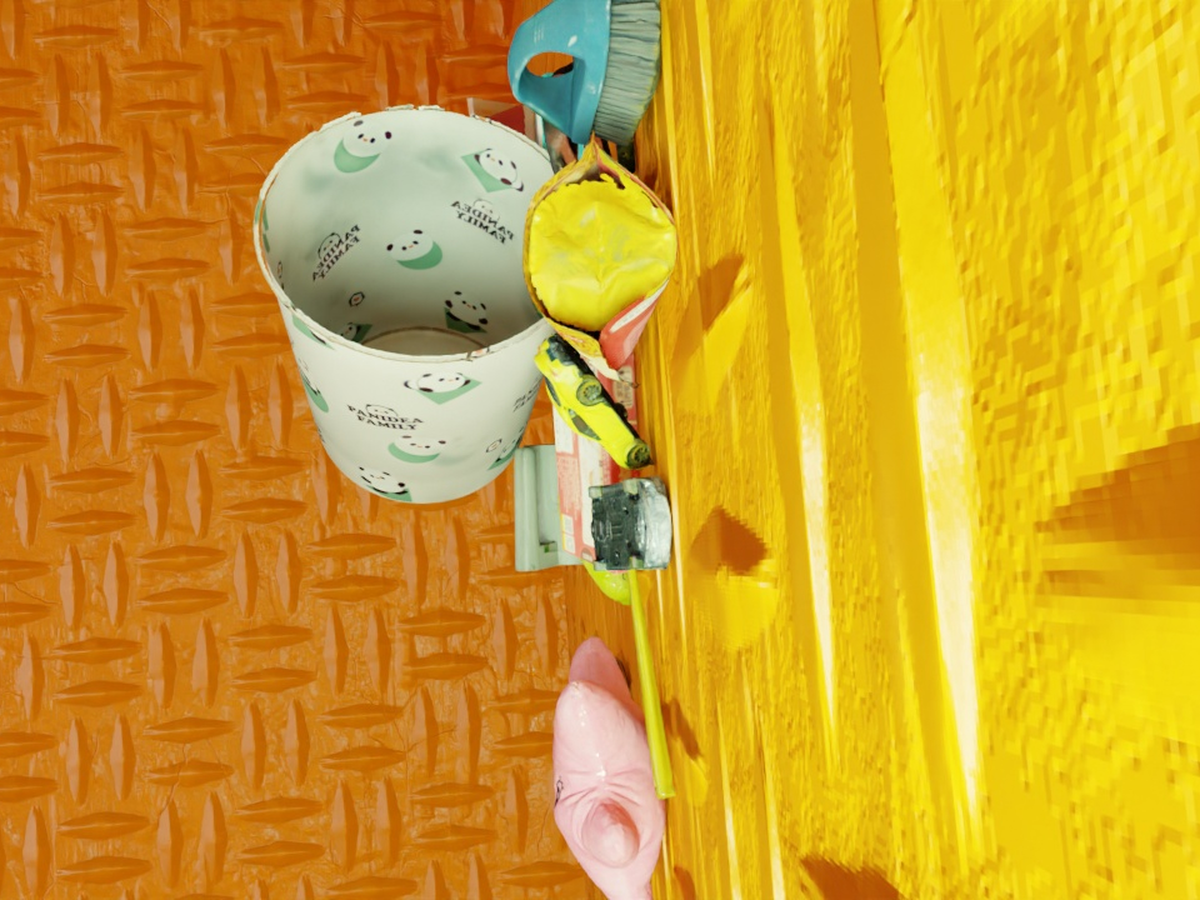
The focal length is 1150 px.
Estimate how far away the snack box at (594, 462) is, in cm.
80.5
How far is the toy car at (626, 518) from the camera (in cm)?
67.6
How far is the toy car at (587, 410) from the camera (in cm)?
67.9
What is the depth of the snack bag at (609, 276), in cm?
62.9
